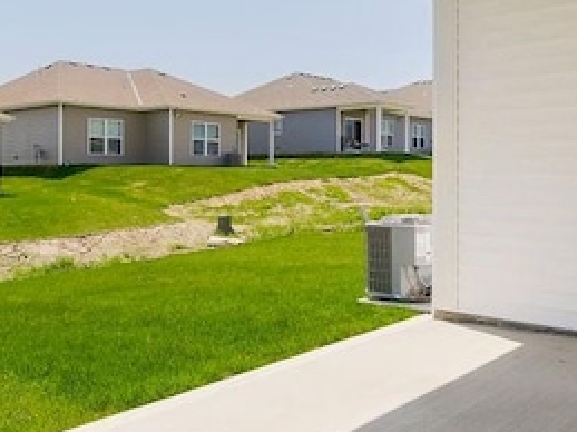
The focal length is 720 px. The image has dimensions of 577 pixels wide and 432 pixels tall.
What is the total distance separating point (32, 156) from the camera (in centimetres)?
2153

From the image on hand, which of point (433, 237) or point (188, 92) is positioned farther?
point (188, 92)

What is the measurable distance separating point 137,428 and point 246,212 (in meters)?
11.2

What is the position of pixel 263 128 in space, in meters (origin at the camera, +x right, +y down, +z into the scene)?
(-0.87, -3.34, 27.25)

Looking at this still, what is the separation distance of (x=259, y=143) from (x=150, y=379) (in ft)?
77.9

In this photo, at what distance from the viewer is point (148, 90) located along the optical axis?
2294 centimetres

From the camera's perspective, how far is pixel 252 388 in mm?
3794

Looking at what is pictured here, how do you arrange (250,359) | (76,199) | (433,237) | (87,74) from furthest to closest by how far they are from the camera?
1. (87,74)
2. (76,199)
3. (433,237)
4. (250,359)

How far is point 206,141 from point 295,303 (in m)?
17.4

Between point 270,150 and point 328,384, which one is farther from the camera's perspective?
point 270,150

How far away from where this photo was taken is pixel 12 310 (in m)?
6.46

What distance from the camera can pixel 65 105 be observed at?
2079 centimetres

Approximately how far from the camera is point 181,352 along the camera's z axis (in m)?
4.67

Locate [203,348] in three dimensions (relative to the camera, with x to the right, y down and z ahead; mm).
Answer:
(-540, 861, 4779)

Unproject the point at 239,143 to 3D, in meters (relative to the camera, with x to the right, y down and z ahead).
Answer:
(-1.60, -2.45, 24.30)

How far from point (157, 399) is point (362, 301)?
289 centimetres

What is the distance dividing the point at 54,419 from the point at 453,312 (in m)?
3.08

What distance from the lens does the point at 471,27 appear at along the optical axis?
5.26m

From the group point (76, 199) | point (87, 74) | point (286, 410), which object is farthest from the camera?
point (87, 74)

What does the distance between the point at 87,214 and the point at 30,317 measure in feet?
22.8

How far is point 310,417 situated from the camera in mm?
3336

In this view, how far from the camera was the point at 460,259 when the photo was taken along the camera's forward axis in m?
5.42

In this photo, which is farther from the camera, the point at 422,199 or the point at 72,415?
the point at 422,199
